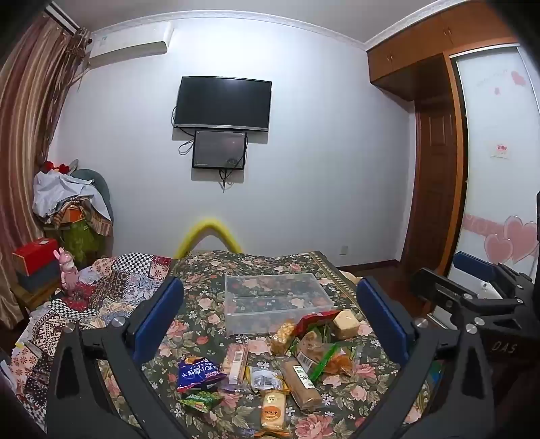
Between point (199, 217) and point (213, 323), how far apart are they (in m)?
1.234

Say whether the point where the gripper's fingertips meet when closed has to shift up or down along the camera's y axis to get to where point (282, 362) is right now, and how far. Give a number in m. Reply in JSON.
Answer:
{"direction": "down", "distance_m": 0.235}

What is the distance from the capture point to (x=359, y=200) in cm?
188.0

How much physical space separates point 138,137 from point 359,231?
2.204 m

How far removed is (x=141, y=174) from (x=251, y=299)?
1396mm

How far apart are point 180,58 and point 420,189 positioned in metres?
2.661

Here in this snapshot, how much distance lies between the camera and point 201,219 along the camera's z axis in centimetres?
158.1

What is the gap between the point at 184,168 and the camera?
4.806ft

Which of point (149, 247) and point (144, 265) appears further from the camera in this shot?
point (149, 247)

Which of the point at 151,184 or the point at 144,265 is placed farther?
the point at 151,184

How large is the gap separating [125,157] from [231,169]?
35.40 inches

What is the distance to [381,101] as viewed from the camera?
1699mm

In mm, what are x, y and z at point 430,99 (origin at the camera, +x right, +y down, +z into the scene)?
(1748, -1294, 1477)

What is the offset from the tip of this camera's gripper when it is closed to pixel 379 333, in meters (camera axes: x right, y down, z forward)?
(0.056, 0.024, -0.047)

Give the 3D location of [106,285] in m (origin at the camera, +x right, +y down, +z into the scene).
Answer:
(-0.797, 0.328, 0.731)

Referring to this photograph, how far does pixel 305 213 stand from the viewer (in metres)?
1.778

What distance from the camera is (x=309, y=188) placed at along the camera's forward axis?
1734 millimetres

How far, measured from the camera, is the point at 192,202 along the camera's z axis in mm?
1536

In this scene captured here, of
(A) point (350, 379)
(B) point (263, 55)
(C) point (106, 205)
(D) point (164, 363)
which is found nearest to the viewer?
(A) point (350, 379)

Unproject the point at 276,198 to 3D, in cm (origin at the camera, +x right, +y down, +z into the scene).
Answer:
(4.8, -16.1, 168.6)

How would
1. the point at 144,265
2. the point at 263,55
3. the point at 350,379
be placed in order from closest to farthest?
the point at 350,379, the point at 144,265, the point at 263,55

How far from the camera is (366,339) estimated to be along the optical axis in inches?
15.33

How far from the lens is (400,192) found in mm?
1988

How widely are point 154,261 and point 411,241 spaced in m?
2.402

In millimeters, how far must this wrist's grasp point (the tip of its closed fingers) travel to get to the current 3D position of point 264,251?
1658

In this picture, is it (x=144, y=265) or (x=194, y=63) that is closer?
(x=144, y=265)

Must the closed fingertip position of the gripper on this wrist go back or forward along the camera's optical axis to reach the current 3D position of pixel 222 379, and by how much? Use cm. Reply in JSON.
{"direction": "forward", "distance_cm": 14.1}
